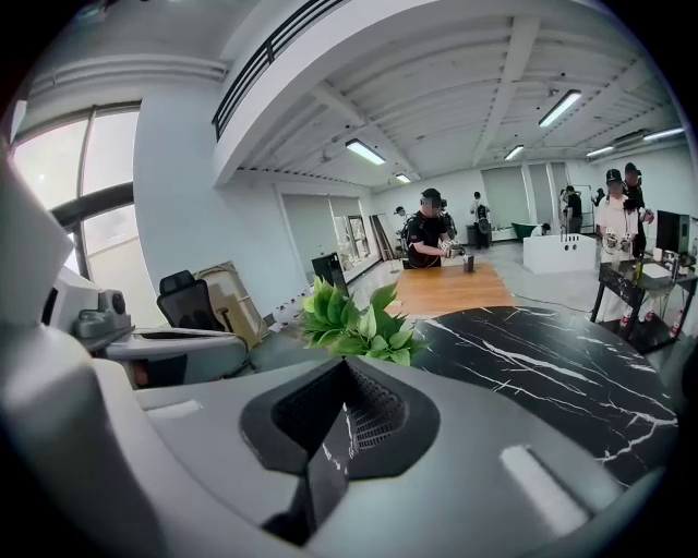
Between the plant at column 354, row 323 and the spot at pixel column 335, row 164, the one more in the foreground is the plant at column 354, row 323.
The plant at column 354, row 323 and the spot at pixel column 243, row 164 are 295 cm apart.
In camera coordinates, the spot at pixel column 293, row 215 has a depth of 328 cm.
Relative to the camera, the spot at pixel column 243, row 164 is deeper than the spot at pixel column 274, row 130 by 47 cm.
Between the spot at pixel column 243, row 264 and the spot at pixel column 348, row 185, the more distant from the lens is the spot at pixel column 348, row 185.
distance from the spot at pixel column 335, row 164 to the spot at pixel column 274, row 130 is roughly 180 cm
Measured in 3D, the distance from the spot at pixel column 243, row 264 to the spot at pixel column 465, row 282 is 287 cm.
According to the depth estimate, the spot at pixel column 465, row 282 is 124 cm from the camera.
